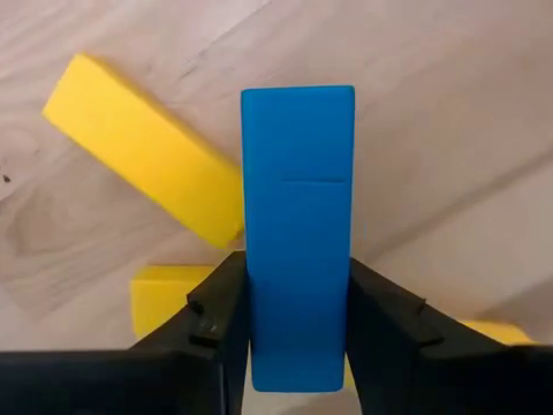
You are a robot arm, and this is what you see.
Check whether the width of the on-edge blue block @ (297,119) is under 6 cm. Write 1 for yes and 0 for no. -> 1
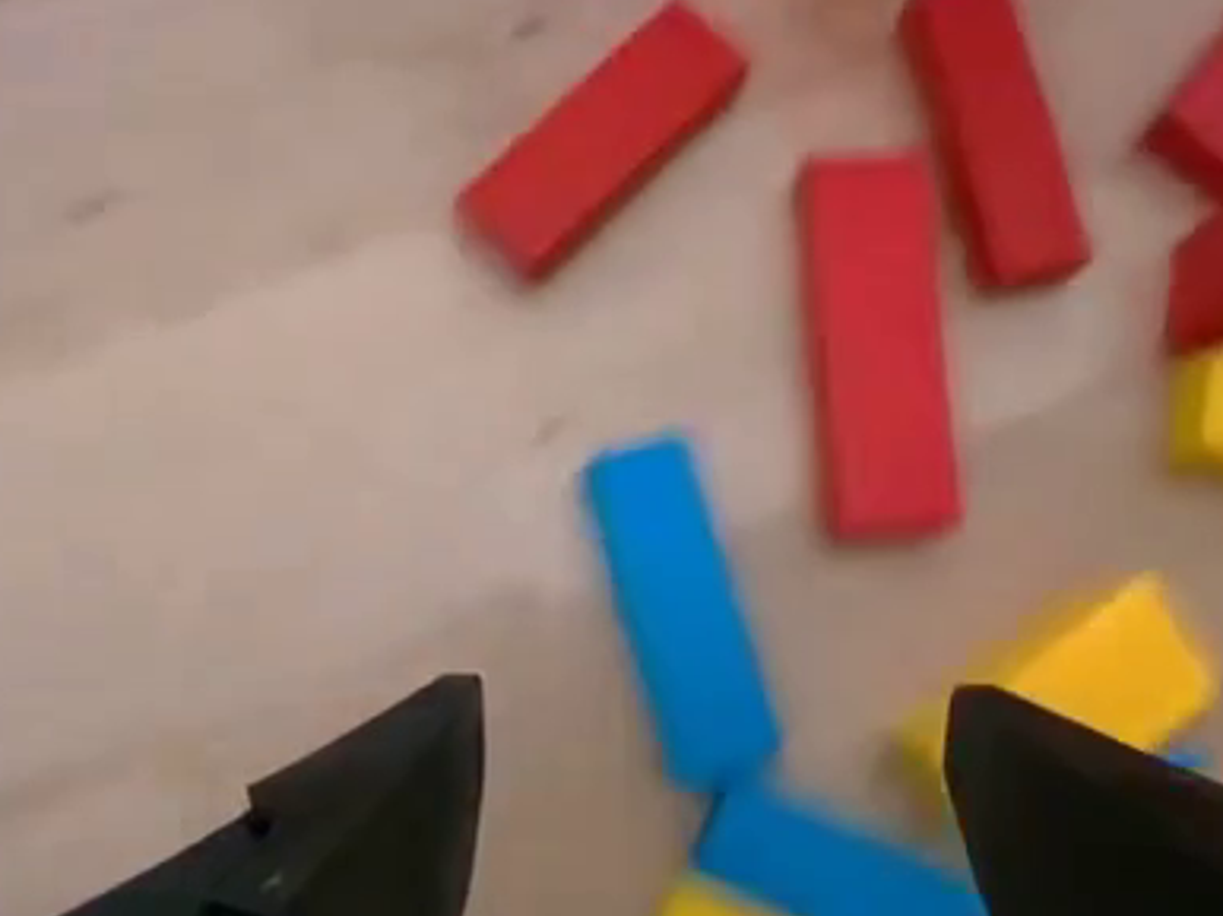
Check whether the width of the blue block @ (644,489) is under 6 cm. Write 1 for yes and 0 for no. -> 1
